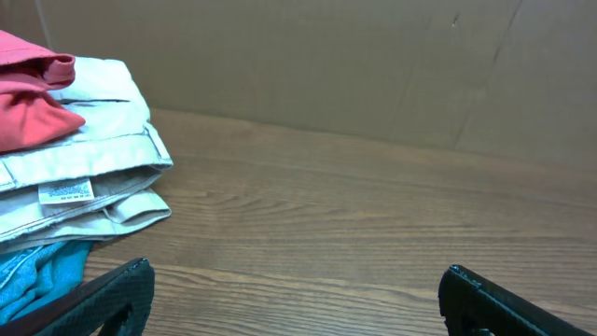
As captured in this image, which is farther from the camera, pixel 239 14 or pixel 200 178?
pixel 239 14

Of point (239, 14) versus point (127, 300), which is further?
point (239, 14)

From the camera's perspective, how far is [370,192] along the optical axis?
0.454 m

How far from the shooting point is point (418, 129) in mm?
627

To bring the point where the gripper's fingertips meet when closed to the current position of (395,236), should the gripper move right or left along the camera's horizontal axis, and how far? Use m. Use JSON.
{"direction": "right", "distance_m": 0.120}

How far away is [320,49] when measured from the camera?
54.5 cm

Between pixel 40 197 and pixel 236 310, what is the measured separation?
0.182 metres

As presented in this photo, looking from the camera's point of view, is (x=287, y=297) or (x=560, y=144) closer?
(x=287, y=297)

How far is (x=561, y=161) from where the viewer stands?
0.669m

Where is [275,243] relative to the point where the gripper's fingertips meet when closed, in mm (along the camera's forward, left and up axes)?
(240, 26, -48)

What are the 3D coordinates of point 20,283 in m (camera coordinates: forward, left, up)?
(0.217, 0.202, -0.083)

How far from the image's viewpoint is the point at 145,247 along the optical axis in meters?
0.301

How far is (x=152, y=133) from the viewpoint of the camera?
1.102 feet

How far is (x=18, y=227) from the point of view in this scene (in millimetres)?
230

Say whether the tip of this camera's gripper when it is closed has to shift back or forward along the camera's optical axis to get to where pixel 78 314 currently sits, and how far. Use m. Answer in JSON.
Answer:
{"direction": "back", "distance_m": 0.031}

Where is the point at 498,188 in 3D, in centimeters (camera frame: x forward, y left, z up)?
(53.5, -35.4, -3.4)

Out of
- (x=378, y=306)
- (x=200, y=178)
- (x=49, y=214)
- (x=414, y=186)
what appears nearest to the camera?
(x=49, y=214)

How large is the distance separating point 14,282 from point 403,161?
54.0cm

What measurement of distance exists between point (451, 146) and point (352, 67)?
28.2 centimetres

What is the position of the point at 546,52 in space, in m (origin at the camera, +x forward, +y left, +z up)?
(0.548, -0.450, 0.212)

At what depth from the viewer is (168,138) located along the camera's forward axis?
19.71 inches

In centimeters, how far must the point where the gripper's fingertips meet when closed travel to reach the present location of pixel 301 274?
22.0

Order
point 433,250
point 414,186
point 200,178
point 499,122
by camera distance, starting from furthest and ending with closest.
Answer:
point 499,122
point 414,186
point 200,178
point 433,250

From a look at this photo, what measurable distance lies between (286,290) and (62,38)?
596 millimetres

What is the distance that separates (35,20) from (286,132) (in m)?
0.476

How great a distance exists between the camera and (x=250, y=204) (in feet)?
1.262

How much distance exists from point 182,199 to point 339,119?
358 millimetres
